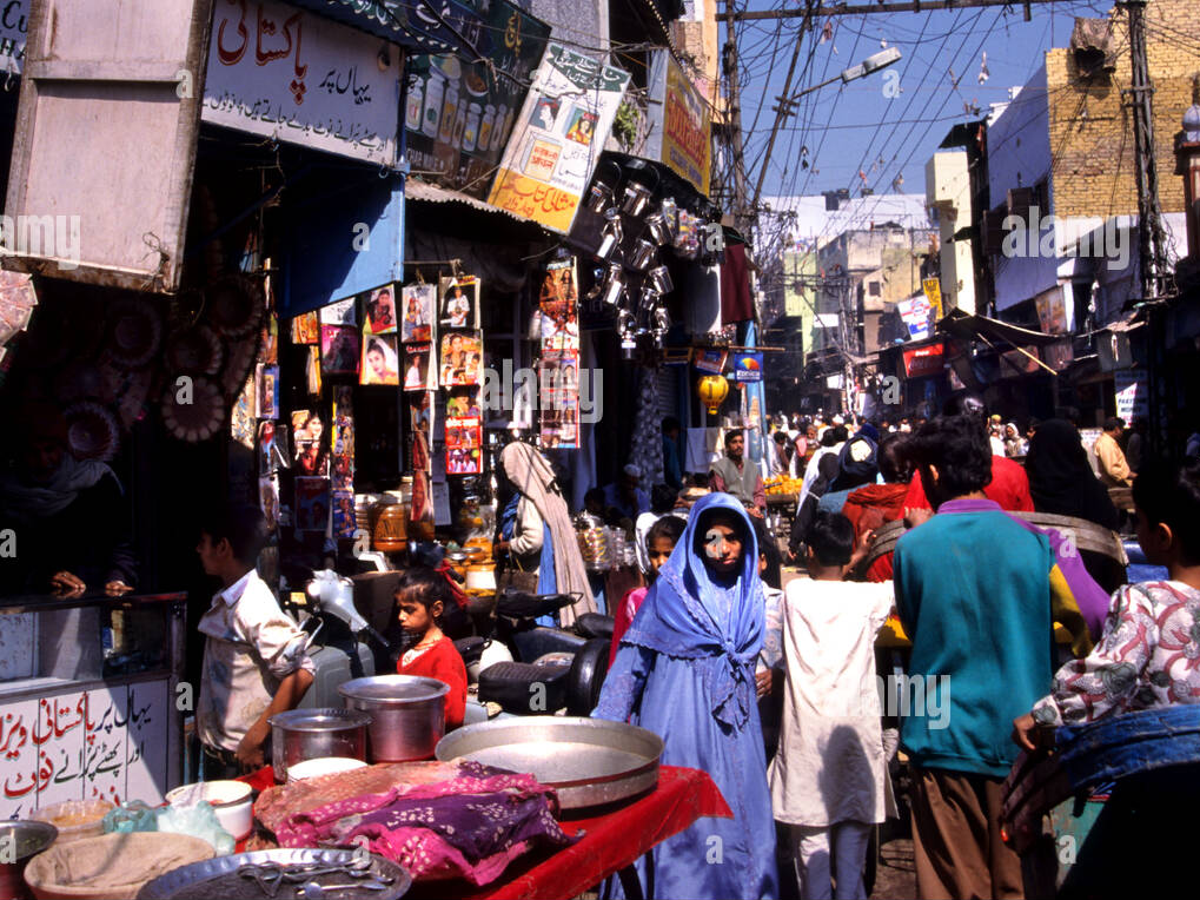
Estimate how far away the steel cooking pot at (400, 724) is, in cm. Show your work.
Edges: (340, 690), (448, 690)
Actual size ≈ 35.7 cm
Size in the image = 448 - 340 = 108 px
Focal length ≈ 1020 px
Distance from the camera = focal length · actual size / size in the image = 1020 · 35.7 / 108 = 337.2 cm
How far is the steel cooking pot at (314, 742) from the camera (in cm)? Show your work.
Edges: (270, 749), (369, 725)
Actual size ≈ 32.2 cm
Size in the image = √((369 - 270)² + (749 - 725)²) = 102 px
Distance from the camera = focal length · actual size / size in the image = 1020 · 32.2 / 102 = 322.0 cm
